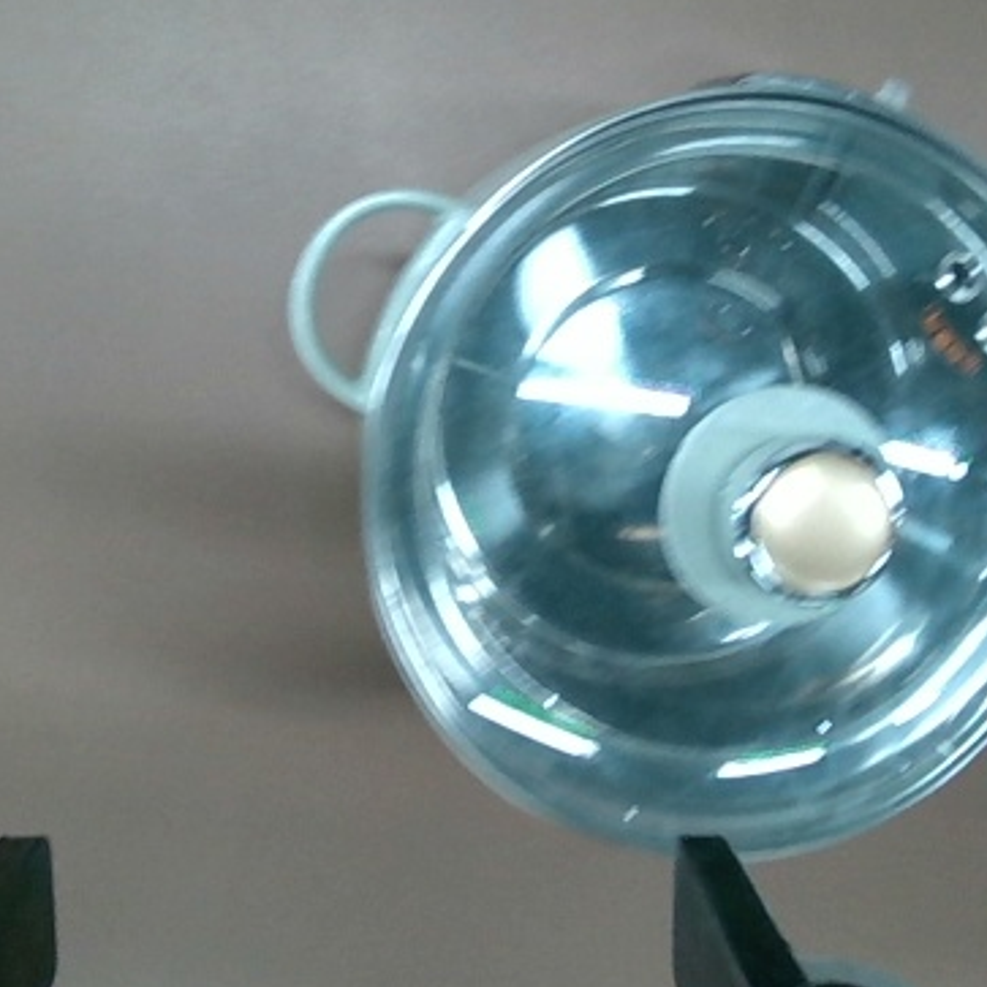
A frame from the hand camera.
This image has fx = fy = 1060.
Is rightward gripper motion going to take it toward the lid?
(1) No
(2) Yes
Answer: 2
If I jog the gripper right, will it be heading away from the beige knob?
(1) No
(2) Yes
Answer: 1
